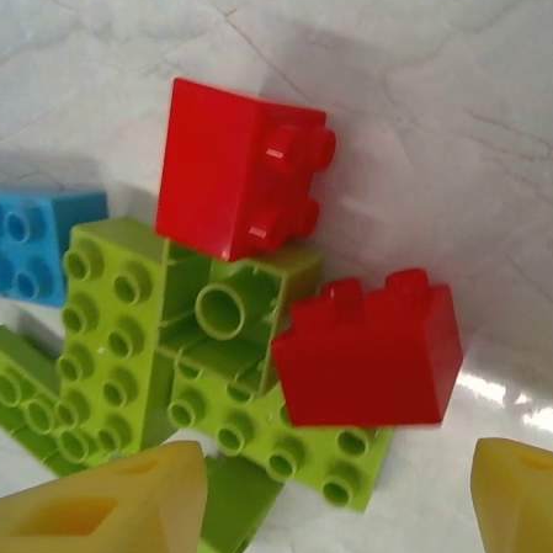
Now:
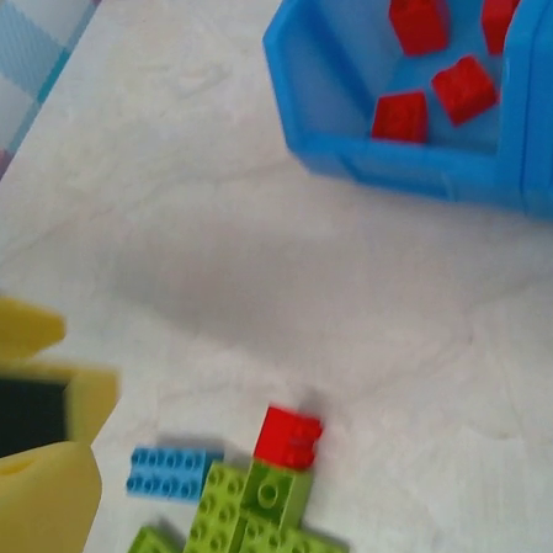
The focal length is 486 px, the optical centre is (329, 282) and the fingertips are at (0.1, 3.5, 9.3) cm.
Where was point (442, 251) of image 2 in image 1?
out of view
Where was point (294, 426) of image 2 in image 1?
[262, 132]
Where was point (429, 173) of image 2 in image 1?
out of view
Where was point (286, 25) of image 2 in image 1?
out of view
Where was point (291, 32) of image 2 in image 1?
out of view
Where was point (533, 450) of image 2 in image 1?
out of view
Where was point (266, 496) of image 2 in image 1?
[215, 318]
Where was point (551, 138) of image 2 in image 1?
out of view
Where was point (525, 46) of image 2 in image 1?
out of view
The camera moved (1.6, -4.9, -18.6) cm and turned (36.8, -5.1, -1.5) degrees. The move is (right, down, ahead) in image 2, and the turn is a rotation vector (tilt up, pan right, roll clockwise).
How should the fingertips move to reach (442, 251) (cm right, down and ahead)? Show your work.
Same point in image 1: out of view, so can't triangulate
Depth ≈ 30.1 cm
Right of the camera = (x - centre x) · depth / focal length = (442 - 329) · 30.1 / 486 = 7.0 cm
Down from the camera = (y - centre y) · depth / focal length = (251 - 282) · 30.1 / 486 = -1.9 cm
Offset = (right, down, depth) - fingertips = (7.0, -1.9, 30.1) - (0.1, 3.5, 9.3) = (6.9, -5.4, 20.8) cm
Between the fingers? no
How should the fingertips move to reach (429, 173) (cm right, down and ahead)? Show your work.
Same point in image 1: out of view, so can't triangulate
Depth ≈ 26.2 cm
Right of the camera = (x - centre x) · depth / focal length = (429 - 329) · 26.2 / 486 = 5.4 cm
Down from the camera = (y - centre y) · depth / focal length = (173 - 282) · 26.2 / 486 = -5.9 cm
Offset = (right, down, depth) - fingertips = (5.4, -5.9, 26.2) - (0.1, 3.5, 9.3) = (5.3, -9.4, 16.9) cm
Between the fingers? no
